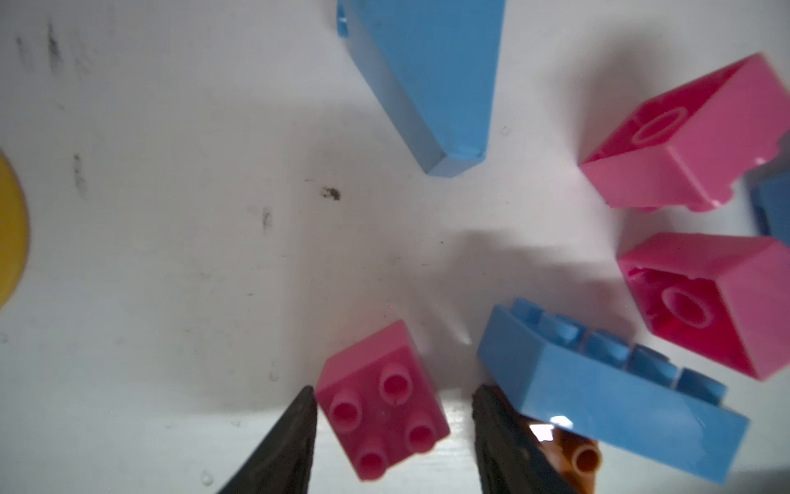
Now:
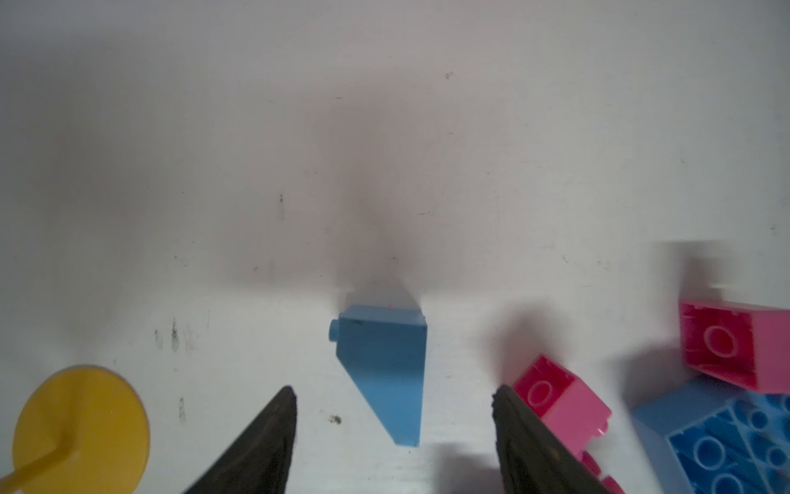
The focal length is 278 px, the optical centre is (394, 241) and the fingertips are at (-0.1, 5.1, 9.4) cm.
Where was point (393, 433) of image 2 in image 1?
[441, 136]
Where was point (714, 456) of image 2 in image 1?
out of view
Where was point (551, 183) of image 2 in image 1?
out of view
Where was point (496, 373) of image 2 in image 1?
[574, 131]
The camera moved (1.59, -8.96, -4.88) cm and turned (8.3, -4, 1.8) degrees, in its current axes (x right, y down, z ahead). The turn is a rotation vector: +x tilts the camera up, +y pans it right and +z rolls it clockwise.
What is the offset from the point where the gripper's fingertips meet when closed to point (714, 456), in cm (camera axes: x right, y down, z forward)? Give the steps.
Match in image 1: out of view, so can't triangulate
Depth ~ 12.2 cm
Right of the camera ~ 14.1 cm
Down from the camera ~ 8.9 cm
From the fingertips = (right, down, depth) - fingertips = (14.1, 8.9, 12.2) - (-0.1, 5.1, 9.4) = (14.2, 3.8, 2.8) cm
Between the fingers? no
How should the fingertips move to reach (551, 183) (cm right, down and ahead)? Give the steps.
Match in image 1: out of view, so can't triangulate
Depth ~ 15.1 cm
Right of the camera ~ 8.6 cm
Down from the camera ~ -2.9 cm
From the fingertips = (right, down, depth) - fingertips = (8.6, -2.9, 15.1) - (-0.1, 5.1, 9.4) = (8.7, -8.0, 5.7) cm
Between the fingers? no
